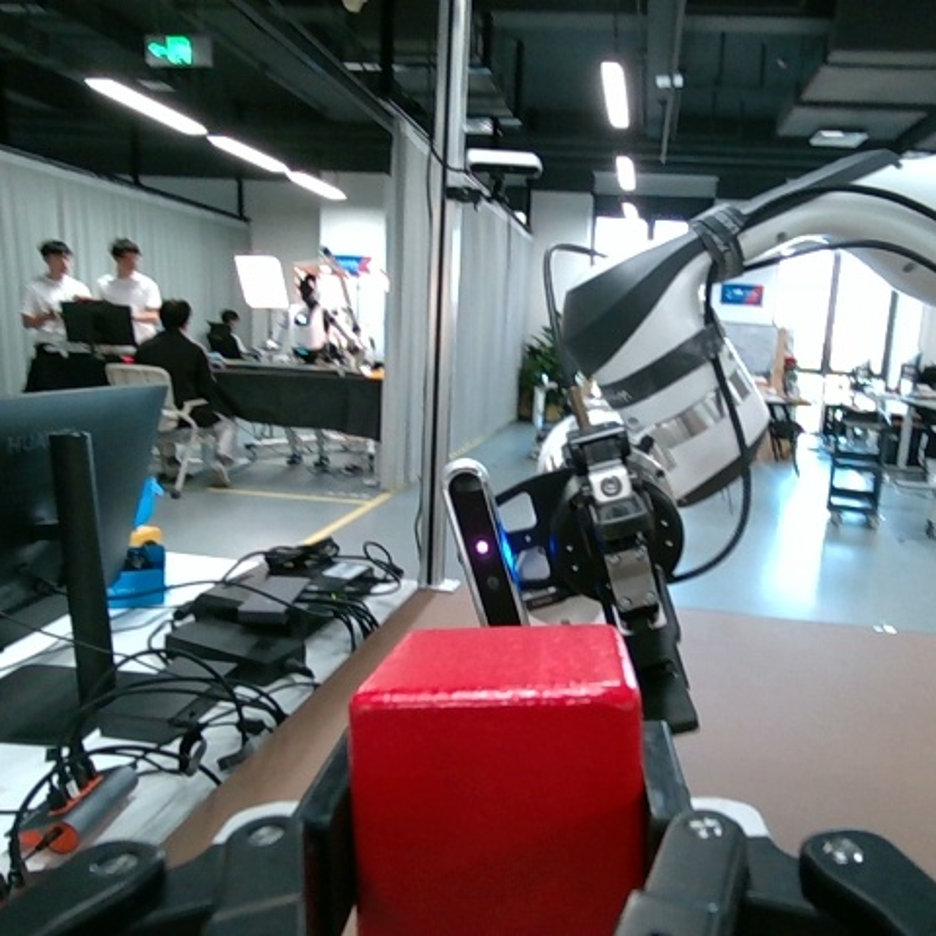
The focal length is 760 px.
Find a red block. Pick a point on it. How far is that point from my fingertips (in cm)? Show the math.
Where the fingertips would meet: at (508, 762), depth ≈ 16.4 cm
Red block: at (496, 736), depth ≈ 12.7 cm
Forward = object depth − fingertip depth = 12.7 − 16.4 = -3.7 cm
Right of the fingertips ≈ 0.0 cm
Down from the fingertips ≈ -1.8 cm
Total distance = √(forward² + right² + down²) = √((-3.7)² + 0.0² + (-1.8)²) = 4.1 cm
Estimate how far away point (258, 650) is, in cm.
104.5
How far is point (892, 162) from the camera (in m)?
0.480
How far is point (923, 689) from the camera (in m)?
1.121
